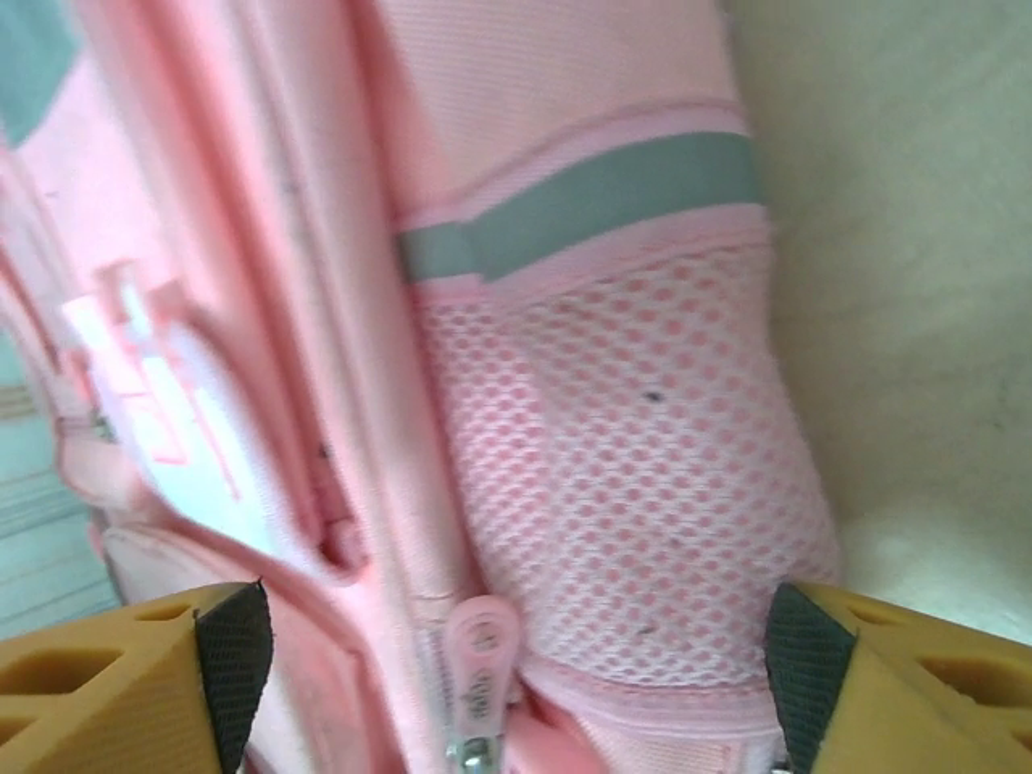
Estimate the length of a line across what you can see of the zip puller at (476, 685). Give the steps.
Physical size ≈ 1.1 cm
Edge pixels: (452, 685), (511, 685)
Size in the image = 511 - 452 = 59 px
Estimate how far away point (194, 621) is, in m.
0.077
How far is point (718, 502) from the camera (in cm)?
8.4
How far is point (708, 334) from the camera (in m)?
0.080
